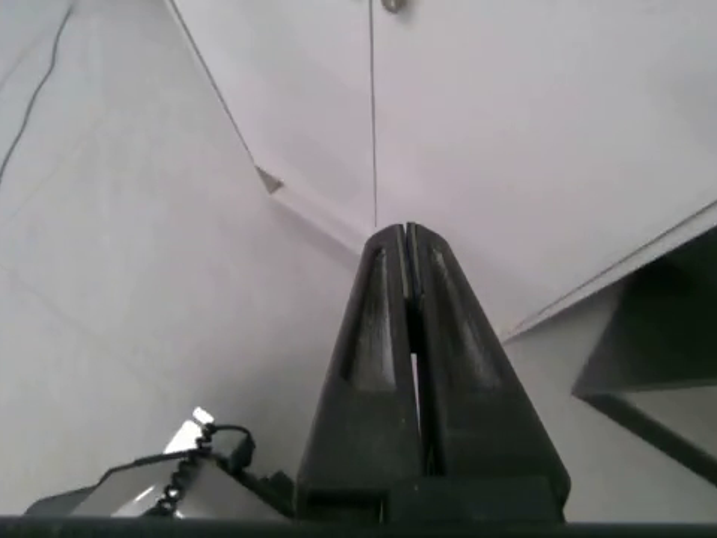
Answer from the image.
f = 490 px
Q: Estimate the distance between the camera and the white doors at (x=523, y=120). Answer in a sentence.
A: The white doors at (x=523, y=120) appear at a camera distance of 35.5 centimeters.
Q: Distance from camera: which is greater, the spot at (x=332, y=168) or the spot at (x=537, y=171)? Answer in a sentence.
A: Between the spot at (x=537, y=171) and the spot at (x=332, y=168), the one that lies farther from the camera is the spot at (x=332, y=168).
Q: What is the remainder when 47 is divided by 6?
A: The remainder when 47 is divided by 6 is 5.
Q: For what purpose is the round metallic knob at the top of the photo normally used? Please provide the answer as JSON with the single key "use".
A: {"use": "pulling a door open or closed"}
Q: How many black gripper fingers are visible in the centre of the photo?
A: Two fingers
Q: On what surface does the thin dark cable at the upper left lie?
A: On the grey floor
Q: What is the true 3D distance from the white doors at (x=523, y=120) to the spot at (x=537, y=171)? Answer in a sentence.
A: In the real scene, the white doors at (x=523, y=120) and the spot at (x=537, y=171) are separated by 5.8 centimeters, point to point.
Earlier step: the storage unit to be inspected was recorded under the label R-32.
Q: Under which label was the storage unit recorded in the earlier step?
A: The storage unit was recorded under the label R-32.
